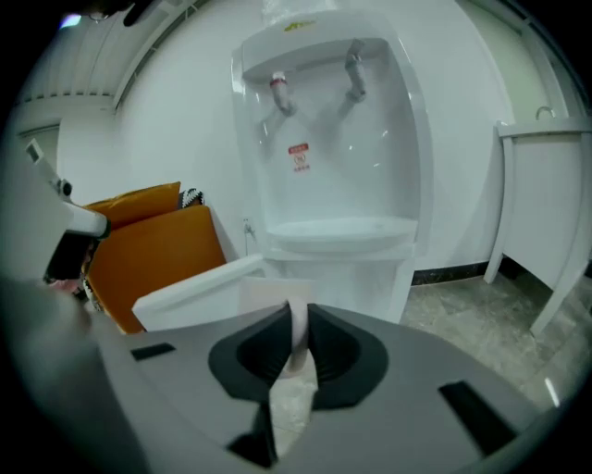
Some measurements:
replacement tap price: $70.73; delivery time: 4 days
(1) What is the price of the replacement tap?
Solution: $70.73
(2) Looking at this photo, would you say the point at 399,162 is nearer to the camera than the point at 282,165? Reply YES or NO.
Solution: YES
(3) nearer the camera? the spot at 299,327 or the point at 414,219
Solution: The spot at 299,327
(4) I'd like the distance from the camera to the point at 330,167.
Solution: 20.7 cm
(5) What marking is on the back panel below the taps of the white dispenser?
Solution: A small red and white label
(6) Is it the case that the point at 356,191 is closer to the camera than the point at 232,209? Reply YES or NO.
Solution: YES
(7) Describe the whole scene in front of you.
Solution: A white water dispenser with two taps stands against a white wall, with its lower door swung open. To the left is an orange-brown cushioned seat or cushion, and to the right is a white piece of furniture with legs. The floor is grey and shiny, and your gripper is at the bottom of the view.
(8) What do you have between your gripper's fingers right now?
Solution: A thin, pale strip or handle-like piece appears to be between the black fingers.
